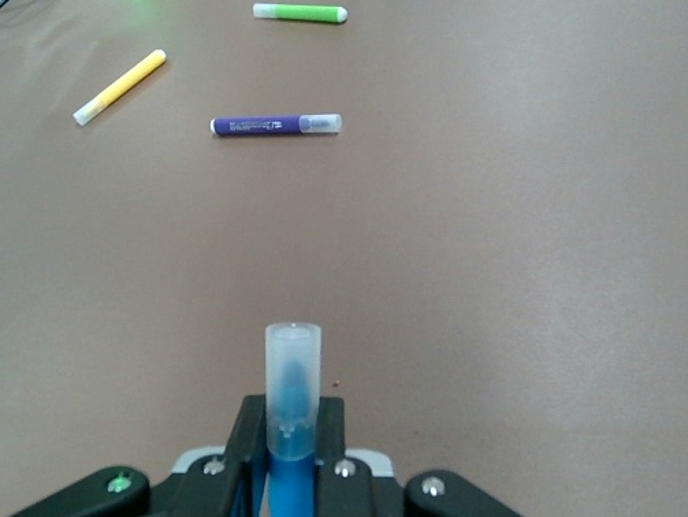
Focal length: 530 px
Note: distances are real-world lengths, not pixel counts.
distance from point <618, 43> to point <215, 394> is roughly 16.5 in
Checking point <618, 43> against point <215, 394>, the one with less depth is point <215, 394>.
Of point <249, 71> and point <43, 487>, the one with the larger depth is point <249, 71>.
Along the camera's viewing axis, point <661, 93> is 15.4 in out.
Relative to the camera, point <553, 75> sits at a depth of 17.0 in.
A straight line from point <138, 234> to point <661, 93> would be 16.8 in long.
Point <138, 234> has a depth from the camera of 17.6 in.
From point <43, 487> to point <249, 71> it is 16.7 in.
